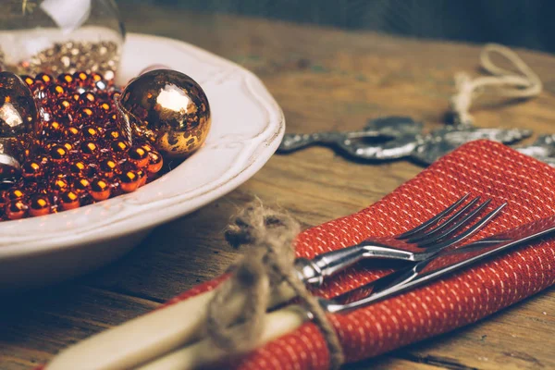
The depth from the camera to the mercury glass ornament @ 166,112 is 45.2 cm.
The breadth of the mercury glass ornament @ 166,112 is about 4.6 cm.
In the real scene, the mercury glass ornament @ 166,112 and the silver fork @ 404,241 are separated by 13.4 cm, point to point.
